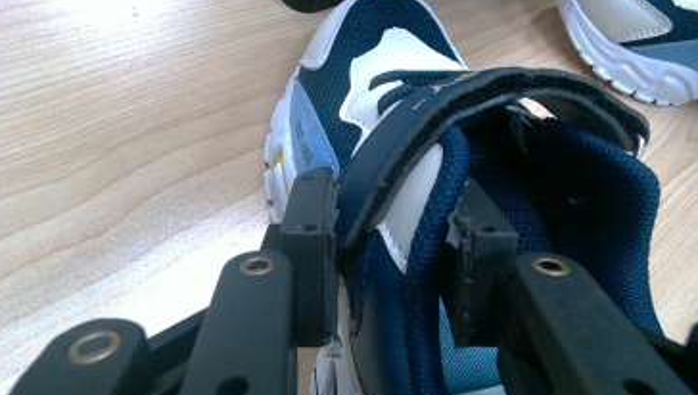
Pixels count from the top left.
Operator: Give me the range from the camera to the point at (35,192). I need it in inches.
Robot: 5.9 inches
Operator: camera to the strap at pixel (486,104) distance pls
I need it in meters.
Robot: 0.086 meters
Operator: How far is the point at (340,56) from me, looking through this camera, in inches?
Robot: 6.0 inches
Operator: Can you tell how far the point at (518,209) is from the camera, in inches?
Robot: 4.4 inches
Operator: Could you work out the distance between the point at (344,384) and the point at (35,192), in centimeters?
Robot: 13.2 centimeters
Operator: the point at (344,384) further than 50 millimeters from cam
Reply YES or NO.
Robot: YES
